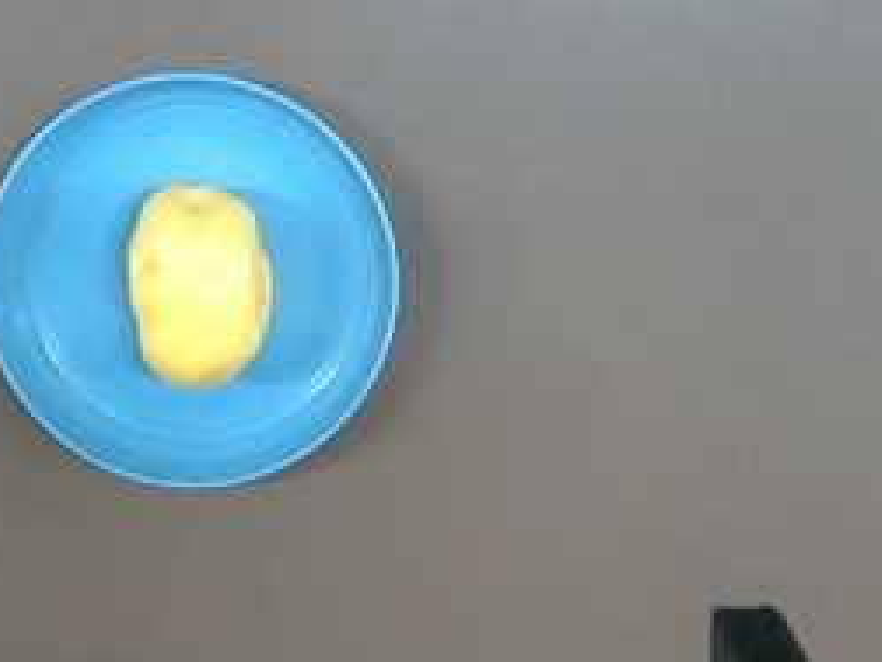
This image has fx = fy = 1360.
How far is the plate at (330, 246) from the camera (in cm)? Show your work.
Real span ≈ 19.8 cm
Edges: (189, 75), (189, 488)
Span in pixels = 488 - 75 = 413 px
Distance from the camera = focal length × real span / span in pixels = 1360 × 19.8 / 413 = 65.2 cm
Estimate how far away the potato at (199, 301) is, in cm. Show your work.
Real span ≈ 9.1 cm
Edges: (199, 187), (199, 387)
Span in pixels = 387 - 187 = 200 px
Distance from the camera = focal length × real span / span in pixels = 1360 × 9.1 / 200 = 61.9 cm
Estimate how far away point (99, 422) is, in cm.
65.8
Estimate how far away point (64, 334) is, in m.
0.658
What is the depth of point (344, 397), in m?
0.645
